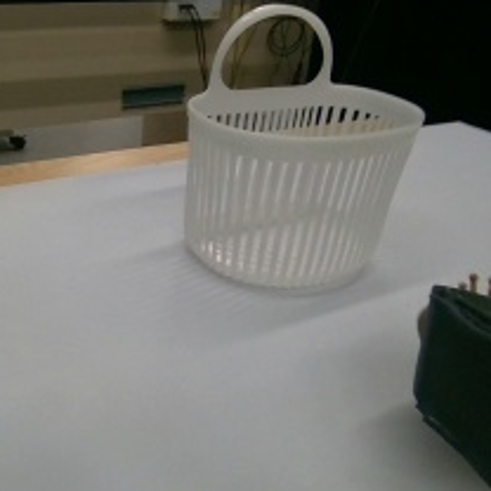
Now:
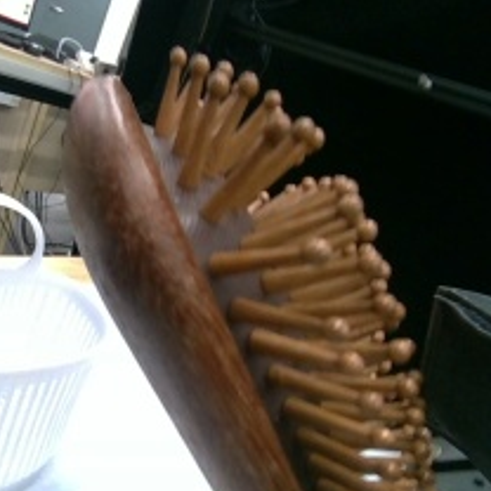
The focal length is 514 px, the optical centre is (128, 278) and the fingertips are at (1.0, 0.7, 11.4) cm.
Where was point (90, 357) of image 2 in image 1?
[417, 128]
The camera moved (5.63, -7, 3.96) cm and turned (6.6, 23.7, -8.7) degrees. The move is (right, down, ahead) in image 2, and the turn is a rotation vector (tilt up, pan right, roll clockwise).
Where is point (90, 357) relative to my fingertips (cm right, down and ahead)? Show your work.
In image 1: (417, 128)
Lens distortion: small
With the camera's turn undone = (417, 128) rotated by (-6.6, -23.7, 8.7) degrees = (188, 229)
Shift in y = 229 − 357 = -128 px
Pixels from centre = 229 − 278 = -49 px
Depth = (focal length × move down − pixels from centre × move ahead) ÷ shift = (514 × (-7) − (-49) × 3.96) ÷ (-128) = (-3598 − (-194.04)) ÷ (-128) = -3403.96 ÷ (-128) = 26.6 cm
Right of the camera = (x − centre x) × depth ÷ focal length = (90 − 128) × 26.6 ÷ 514 = -2.0 cm
Down from the camera = (y − centre y) × depth ÷ focal length = (357 − 278) × 26.6 ÷ 514 = 4.1 cm
Offset = (right, down, depth) − fingertips = (-2.0, 4.1, 26.6) − (1.0, 0.7, 11.4) = (-3.0, 3.4, 15.2) cm
Between the fingers? no
